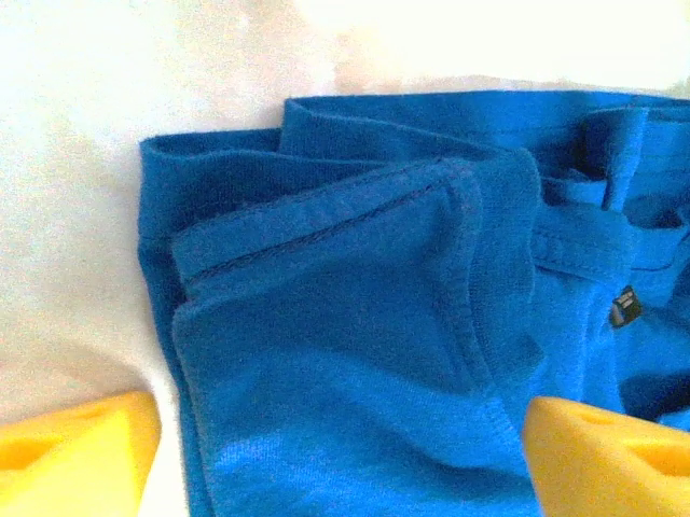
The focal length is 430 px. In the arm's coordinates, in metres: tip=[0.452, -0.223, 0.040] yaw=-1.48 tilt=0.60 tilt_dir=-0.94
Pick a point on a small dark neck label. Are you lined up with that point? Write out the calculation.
Small dark neck label: pixel (624, 305)
Where the gripper would land if lowered vertically: (335, 411)
Error right in the image ≈ 0.107 m
Error up in the image ≈ 0.012 m
Image right, in the arm's axes = (cos(yaw), sin(yaw)) = (cos(-1.48), sin(-1.48)) = (0.091, -0.996)
Image up, in the arm's axes = (-sin(yaw), cos(yaw)) = (0.996, 0.091)
Move = error right × image right + error up × image up = 0.107 × (0.091, -0.996) + 0.012 × (0.996, 0.091) = (0.022, -0.105) m
Goal = tip + move = (0.452, -0.223) + (0.022, -0.105) = (0.474, -0.328) m
Distance to move = √(0.022² + (-0.105)²) = 0.107 m
Lined up (within 0.02 m)? 0.107 ≥ 0.02, so no
